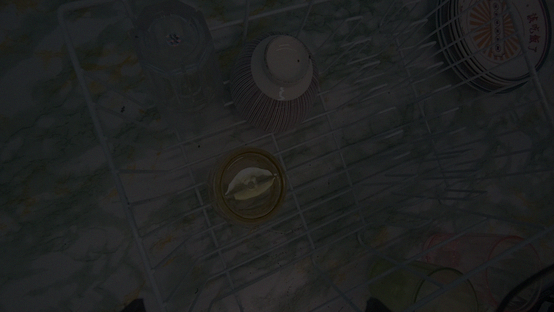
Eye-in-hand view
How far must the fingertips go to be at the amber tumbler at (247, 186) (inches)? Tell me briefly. About 4.4 in from the amber tumbler at (247, 186).
